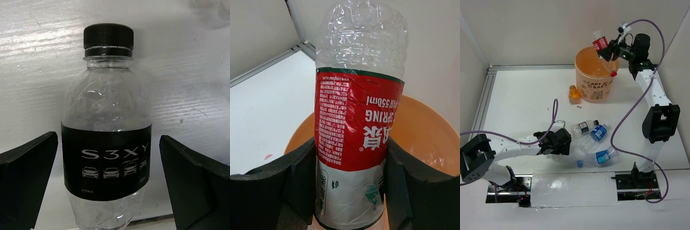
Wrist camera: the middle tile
TCP to the bin at (432, 139) along tool axis (centimeters)	7.6
the bin at (432, 139) sideways distance from gripper (centimeters)	right 11.8
